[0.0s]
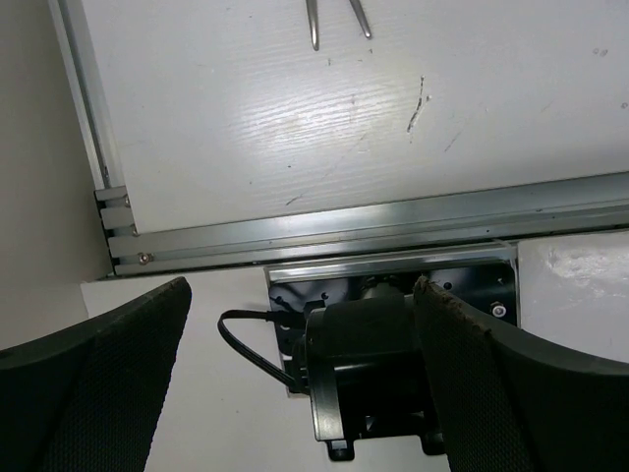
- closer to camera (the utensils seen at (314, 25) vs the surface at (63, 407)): surface at (63, 407)
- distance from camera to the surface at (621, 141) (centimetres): 27
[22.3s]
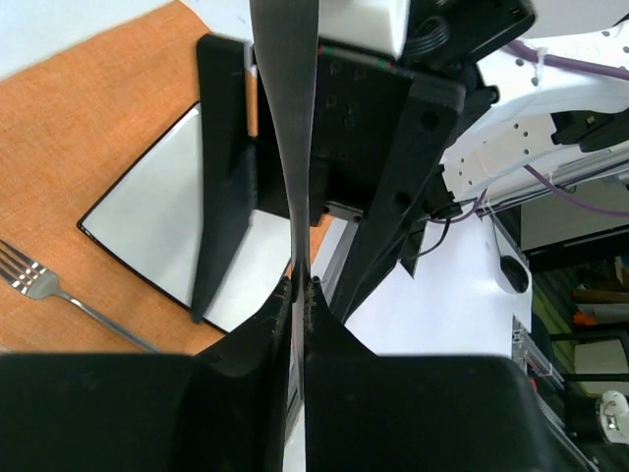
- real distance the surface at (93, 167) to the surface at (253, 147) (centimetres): 28
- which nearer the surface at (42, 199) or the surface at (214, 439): surface at (214, 439)
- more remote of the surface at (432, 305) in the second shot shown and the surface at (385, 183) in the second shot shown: surface at (432, 305) in the second shot shown
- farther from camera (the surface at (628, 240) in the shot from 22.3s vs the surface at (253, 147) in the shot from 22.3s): surface at (628, 240) in the shot from 22.3s
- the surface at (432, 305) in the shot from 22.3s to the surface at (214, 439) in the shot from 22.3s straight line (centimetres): 73
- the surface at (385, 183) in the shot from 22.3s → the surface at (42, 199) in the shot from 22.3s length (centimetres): 33
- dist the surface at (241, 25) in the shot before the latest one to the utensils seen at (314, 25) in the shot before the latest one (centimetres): 6
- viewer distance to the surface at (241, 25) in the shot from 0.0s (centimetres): 30
